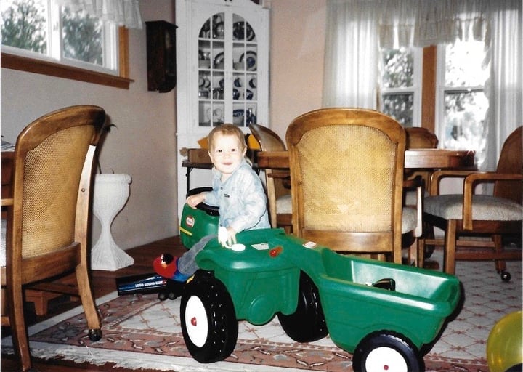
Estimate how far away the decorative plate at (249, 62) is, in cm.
515.6
